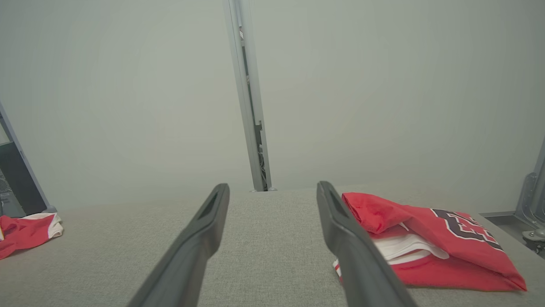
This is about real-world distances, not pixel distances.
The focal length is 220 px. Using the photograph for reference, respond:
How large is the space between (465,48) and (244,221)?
807mm

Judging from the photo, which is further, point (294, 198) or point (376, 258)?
point (294, 198)

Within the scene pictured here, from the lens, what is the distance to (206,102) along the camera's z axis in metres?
0.755

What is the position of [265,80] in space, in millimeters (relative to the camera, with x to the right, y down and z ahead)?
(-25, -241, 726)

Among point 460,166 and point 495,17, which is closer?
point 495,17

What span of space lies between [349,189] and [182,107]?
1.995ft

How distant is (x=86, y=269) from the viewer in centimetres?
32.6

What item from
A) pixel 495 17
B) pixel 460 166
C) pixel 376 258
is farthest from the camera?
pixel 460 166

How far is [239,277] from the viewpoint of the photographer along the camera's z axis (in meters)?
0.283

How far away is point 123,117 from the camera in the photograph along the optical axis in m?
0.792

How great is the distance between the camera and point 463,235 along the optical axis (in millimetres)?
279

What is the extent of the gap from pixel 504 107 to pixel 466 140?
0.489 ft

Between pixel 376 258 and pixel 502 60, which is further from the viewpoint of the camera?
pixel 502 60

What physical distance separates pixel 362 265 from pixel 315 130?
0.714 m

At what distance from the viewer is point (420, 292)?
23.9cm

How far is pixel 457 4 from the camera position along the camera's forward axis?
607 mm

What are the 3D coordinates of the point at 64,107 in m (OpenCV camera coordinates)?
(-0.792, -0.175, 0.795)

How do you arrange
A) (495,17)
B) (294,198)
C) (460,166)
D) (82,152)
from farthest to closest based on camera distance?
(82,152), (460,166), (495,17), (294,198)

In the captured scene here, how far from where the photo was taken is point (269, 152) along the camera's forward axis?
0.805 metres

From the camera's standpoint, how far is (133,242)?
38.0 cm

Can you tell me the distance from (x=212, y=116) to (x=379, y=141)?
1.916ft

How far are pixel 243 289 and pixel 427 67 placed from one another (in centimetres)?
78.1

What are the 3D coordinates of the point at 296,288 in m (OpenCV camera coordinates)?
(0.029, 0.160, 0.261)
